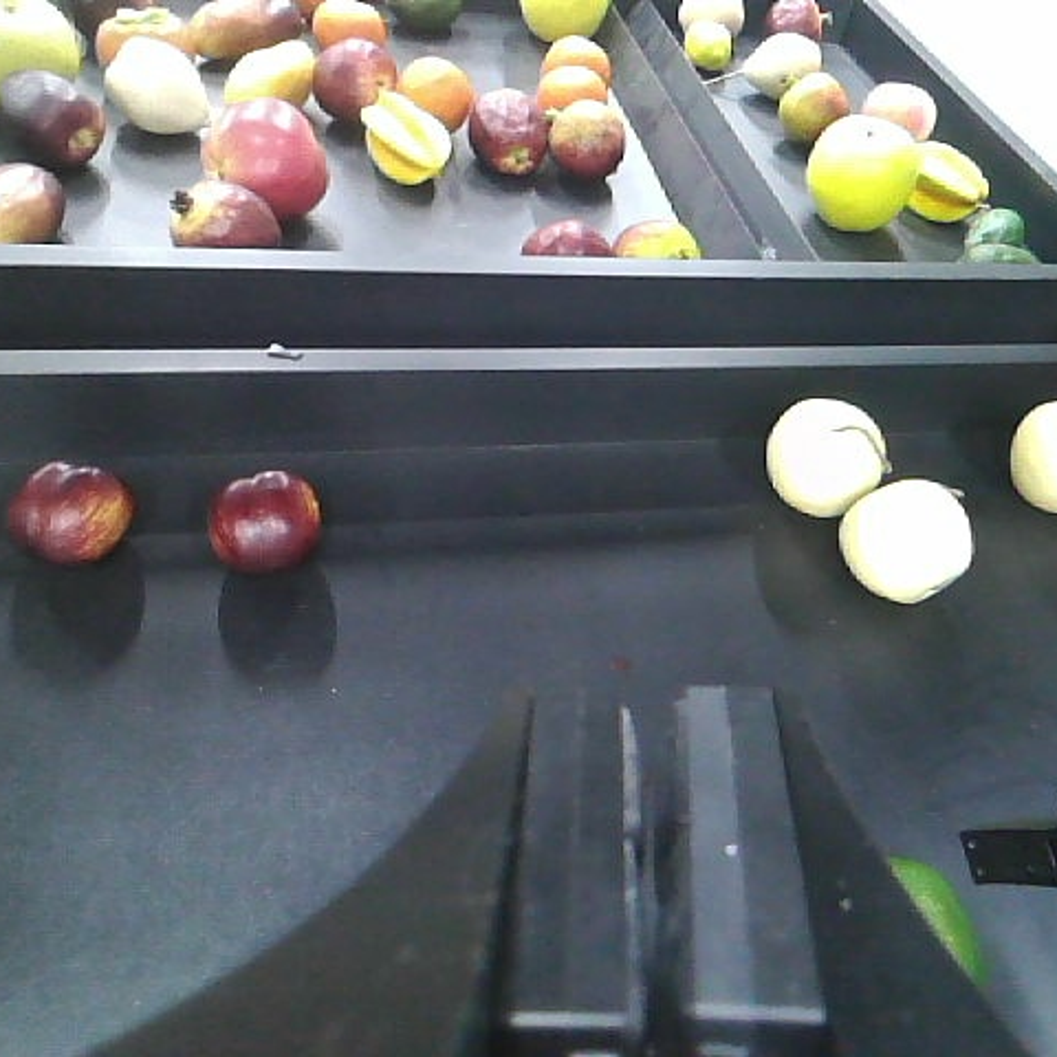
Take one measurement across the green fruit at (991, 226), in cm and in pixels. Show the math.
True size ~ 5.2 cm
Opposite edges: (967, 226), (1022, 226)
Size in the image = 1022 - 967 = 55 px
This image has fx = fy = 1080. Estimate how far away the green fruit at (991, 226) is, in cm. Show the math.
Depth = focal length * true size / size in the image = 1080 * 5.2 / 55 = 102.1 cm
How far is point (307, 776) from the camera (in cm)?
57.1
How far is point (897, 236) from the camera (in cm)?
112.0
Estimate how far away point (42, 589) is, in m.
0.63
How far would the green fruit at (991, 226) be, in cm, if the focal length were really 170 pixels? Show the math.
Depth = focal length * true size / size in the image = 170 * 5.2 / 55 = 16.1 cm
